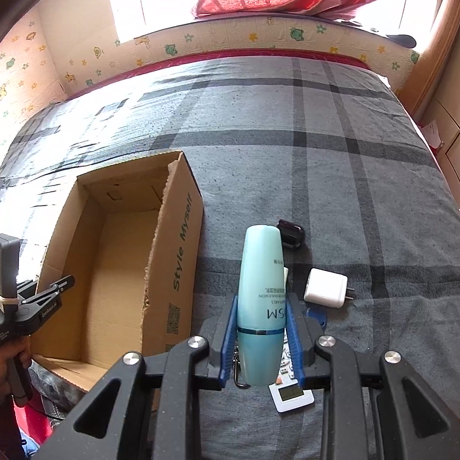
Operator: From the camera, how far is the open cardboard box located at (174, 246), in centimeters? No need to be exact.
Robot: ~23 centimeters
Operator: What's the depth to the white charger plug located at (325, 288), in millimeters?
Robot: ~265 millimeters
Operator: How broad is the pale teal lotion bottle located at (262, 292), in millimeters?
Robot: ~24 millimeters
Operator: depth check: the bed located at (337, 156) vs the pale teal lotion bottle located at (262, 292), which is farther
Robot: the bed
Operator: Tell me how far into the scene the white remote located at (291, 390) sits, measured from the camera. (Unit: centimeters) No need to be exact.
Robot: ~22 centimeters
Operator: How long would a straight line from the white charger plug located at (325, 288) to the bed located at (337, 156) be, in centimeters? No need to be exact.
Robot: ~27 centimeters
